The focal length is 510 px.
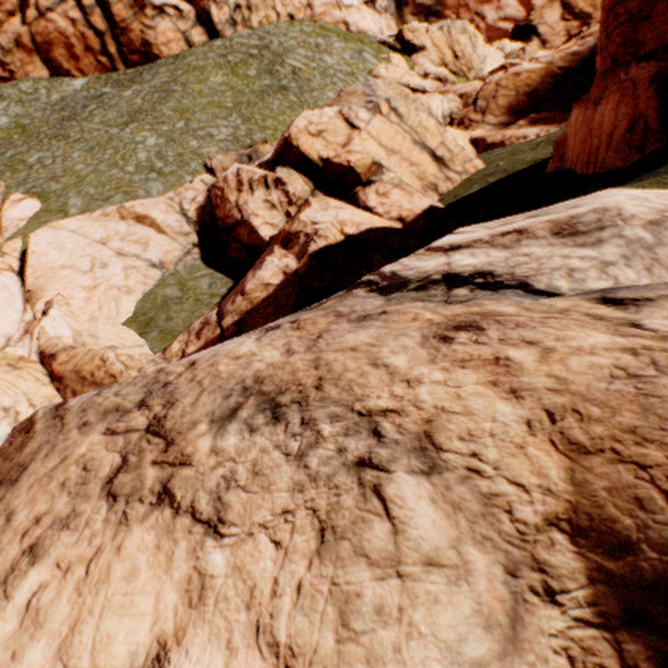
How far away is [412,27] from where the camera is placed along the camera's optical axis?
50.1m

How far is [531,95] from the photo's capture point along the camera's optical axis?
35751 mm

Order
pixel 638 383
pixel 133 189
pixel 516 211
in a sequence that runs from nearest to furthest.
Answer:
pixel 638 383 → pixel 516 211 → pixel 133 189

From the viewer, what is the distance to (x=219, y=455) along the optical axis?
1.90 m

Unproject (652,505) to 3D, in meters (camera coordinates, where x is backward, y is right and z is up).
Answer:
(-1.18, 0.65, -0.35)

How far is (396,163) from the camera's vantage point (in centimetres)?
2610

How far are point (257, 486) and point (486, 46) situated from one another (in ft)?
205

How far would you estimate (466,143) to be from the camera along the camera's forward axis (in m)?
33.9

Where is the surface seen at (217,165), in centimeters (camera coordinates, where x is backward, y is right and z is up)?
(-3105, -751, 1081)

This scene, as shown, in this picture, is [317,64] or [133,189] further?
[317,64]

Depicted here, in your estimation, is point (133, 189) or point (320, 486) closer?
point (320, 486)

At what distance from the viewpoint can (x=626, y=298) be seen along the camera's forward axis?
98.2 inches

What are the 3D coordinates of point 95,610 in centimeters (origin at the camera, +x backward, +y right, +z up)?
(-139, -67, -77)

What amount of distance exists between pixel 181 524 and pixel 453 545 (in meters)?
0.84

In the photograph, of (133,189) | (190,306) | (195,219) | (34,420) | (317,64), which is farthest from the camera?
(317,64)

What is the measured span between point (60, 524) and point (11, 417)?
19.5m

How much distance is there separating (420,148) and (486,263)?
2587 centimetres

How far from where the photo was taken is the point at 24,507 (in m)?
2.02

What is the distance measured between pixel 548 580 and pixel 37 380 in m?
21.8

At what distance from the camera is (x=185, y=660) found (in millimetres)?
1241

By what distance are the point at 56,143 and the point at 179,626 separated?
41172 millimetres

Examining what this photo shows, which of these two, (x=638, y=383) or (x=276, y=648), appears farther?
(x=638, y=383)

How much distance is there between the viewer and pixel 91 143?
33441 mm
